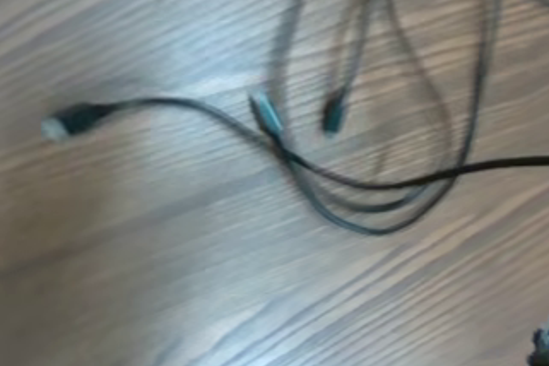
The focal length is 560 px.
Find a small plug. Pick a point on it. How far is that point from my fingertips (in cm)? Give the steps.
Where the fingertips would meet: at (256, 361), depth: about 9.5 cm
Small plug: at (76, 120), depth: about 36.5 cm
Forward = object depth - fingertip depth = 36.5 - 9.5 = 27.0 cm
Right of the fingertips: about -12.1 cm
Down from the fingertips: about -6.3 cm
Distance = sqrt(forward^2 + right^2 + down^2) = sqrt(27.0^2 + (-12.1)^2 + (-6.3)^2) = 30.3 cm
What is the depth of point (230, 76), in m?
0.384
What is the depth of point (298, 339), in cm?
41.1
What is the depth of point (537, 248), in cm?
44.5
